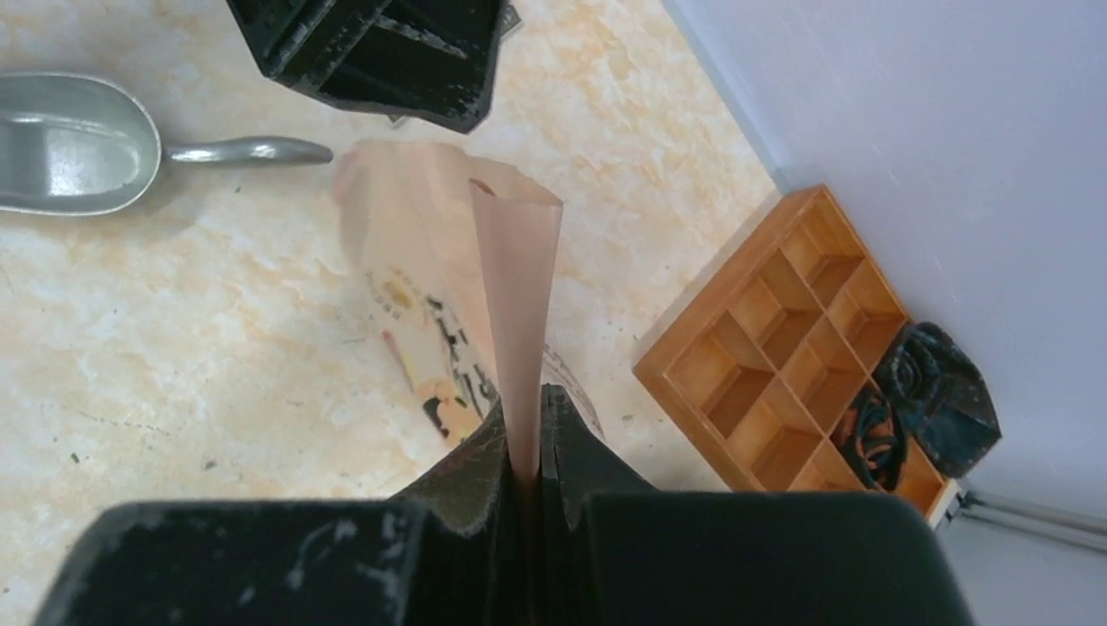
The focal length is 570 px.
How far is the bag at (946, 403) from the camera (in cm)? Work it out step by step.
Real size ≈ 14.7 cm
Endpoints: (896, 337), (984, 454)
Size in pixels = √((984 - 896)² + (454 - 337)²) = 146 px
Distance from the camera = focal length × real size / size in pixels = 570 × 14.7 / 146 = 57.4 cm
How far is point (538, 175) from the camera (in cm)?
47.2
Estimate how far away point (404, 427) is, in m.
0.419
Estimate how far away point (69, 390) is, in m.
0.340
